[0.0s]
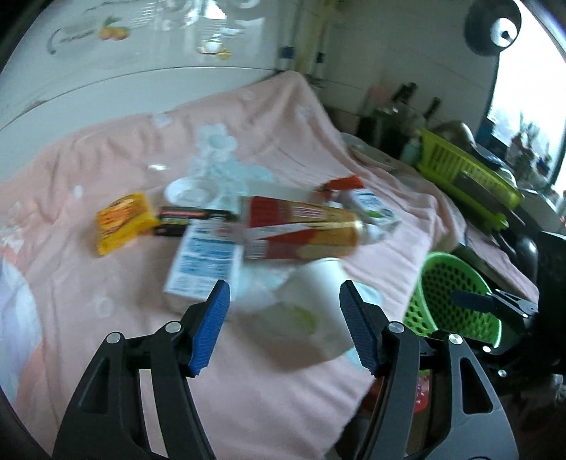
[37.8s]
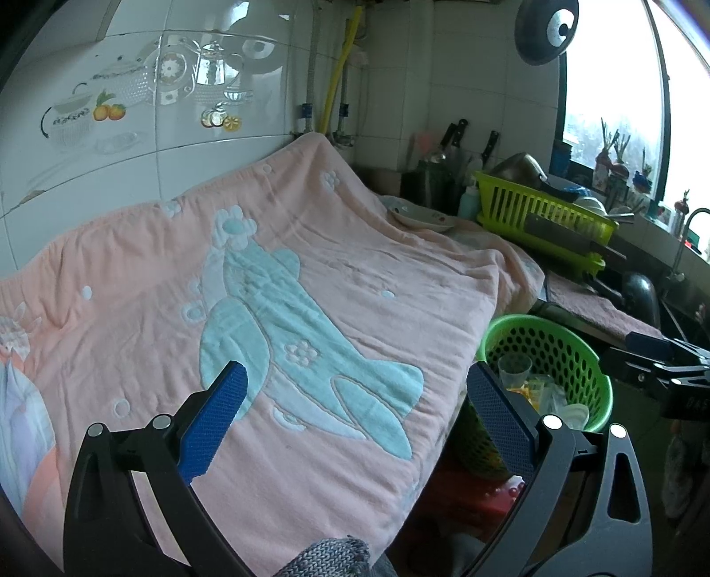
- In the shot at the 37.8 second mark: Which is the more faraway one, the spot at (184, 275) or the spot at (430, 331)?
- the spot at (184, 275)
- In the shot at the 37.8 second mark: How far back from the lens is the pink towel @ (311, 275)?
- 44.4 centimeters
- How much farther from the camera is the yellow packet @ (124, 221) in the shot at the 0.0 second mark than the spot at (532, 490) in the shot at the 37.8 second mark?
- 19.6 centimeters
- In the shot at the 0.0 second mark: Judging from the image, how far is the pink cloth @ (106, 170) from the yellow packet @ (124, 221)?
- 15.6 centimeters
